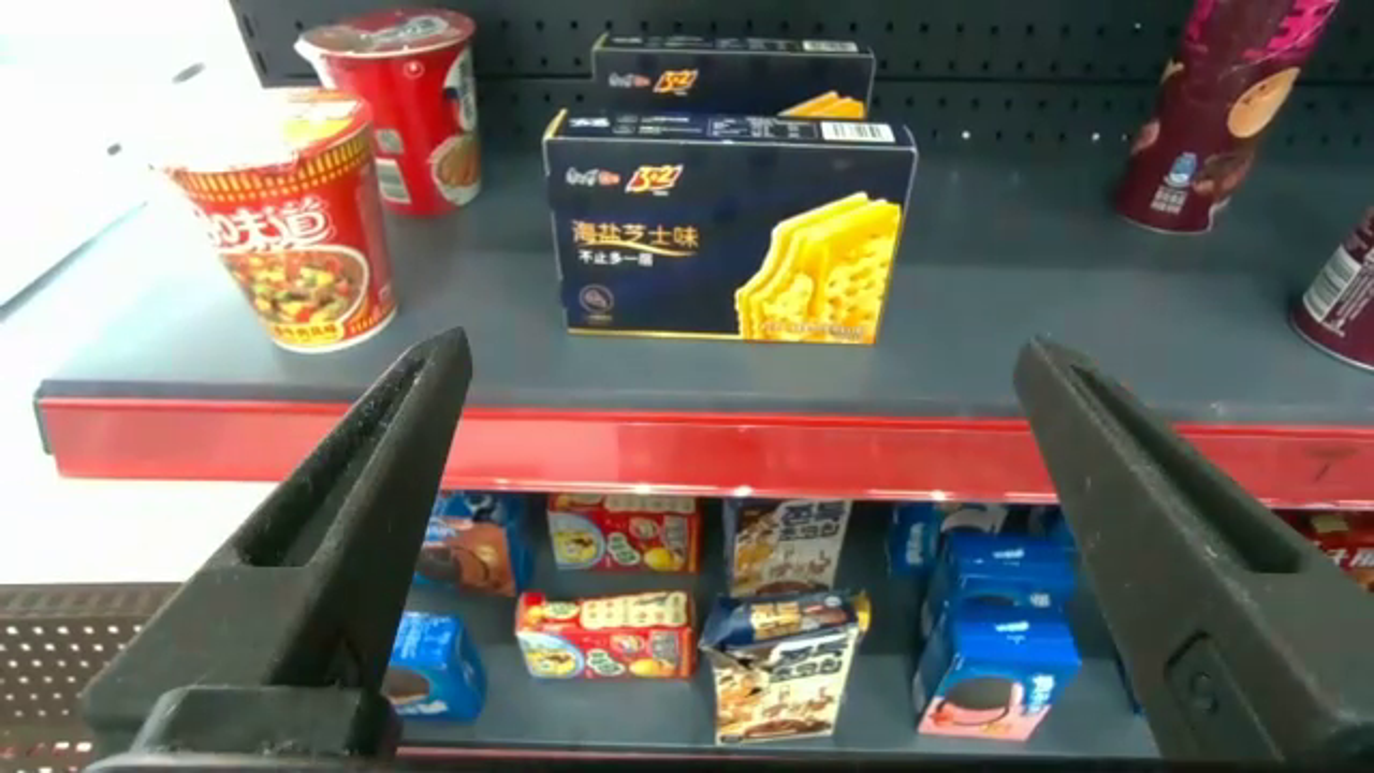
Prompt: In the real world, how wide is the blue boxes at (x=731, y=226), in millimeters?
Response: 101 millimeters.

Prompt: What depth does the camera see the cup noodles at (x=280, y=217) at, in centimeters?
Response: 28.9 centimeters.

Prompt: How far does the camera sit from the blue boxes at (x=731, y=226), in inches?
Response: 12.1 inches.

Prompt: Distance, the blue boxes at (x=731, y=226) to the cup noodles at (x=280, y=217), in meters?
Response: 0.189 meters.

